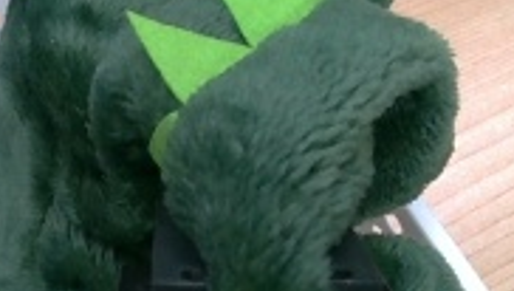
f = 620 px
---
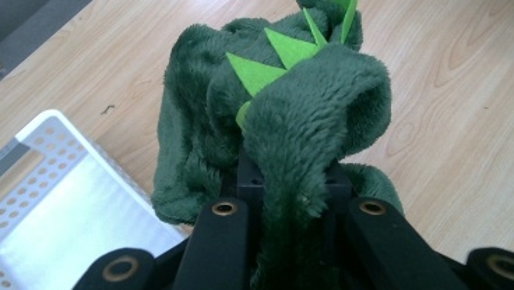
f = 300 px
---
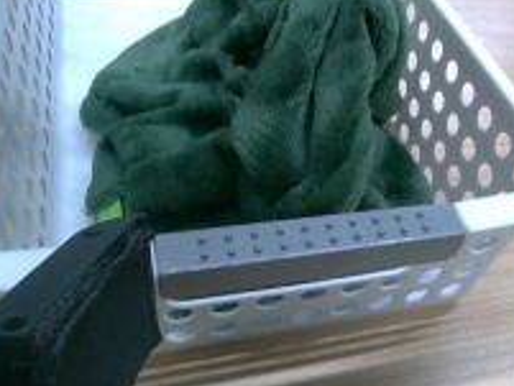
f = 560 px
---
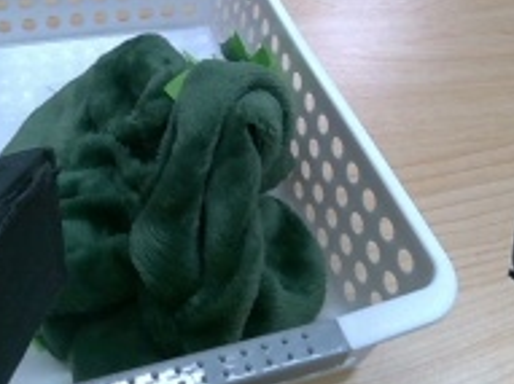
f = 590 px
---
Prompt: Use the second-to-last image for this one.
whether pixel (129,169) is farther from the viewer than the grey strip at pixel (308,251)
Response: Yes.

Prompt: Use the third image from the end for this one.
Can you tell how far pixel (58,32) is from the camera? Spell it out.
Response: Seventeen inches.

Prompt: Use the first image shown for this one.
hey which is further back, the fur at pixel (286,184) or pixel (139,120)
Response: Pixel (139,120).

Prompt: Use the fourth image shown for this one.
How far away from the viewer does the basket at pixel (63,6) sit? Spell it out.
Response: Thirteen inches.

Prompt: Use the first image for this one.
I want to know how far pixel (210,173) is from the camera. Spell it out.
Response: Three inches.

